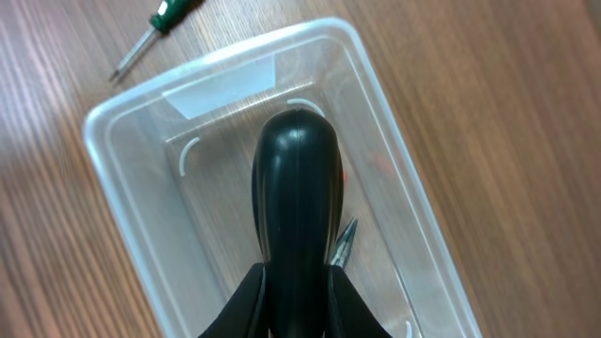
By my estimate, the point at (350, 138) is 29.4 cm from the camera.
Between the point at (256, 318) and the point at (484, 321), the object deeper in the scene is the point at (484, 321).
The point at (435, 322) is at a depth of 29.9 cm.
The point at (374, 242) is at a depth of 29.4 cm.
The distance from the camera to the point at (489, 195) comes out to 30.6 cm.
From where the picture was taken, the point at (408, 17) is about 30.2 cm away.
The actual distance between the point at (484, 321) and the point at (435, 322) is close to 5.2 cm.
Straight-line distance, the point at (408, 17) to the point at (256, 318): 32.2 cm.
